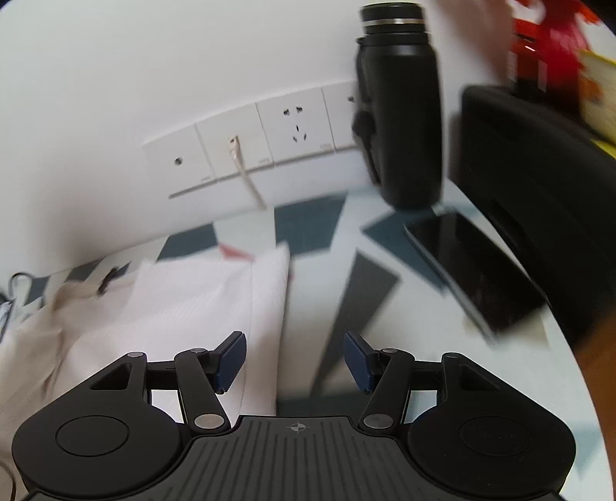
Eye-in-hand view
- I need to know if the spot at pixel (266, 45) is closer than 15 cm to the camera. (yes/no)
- No.
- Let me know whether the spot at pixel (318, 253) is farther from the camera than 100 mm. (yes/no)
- Yes.
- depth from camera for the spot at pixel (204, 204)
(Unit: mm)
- 421 mm or so.
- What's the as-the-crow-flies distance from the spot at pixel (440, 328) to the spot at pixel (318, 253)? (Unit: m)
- Close to 0.155 m.
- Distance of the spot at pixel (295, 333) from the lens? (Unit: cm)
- Somewhere near 24.8 cm.
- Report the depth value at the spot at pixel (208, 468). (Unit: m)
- Roughly 0.041 m from the viewpoint.
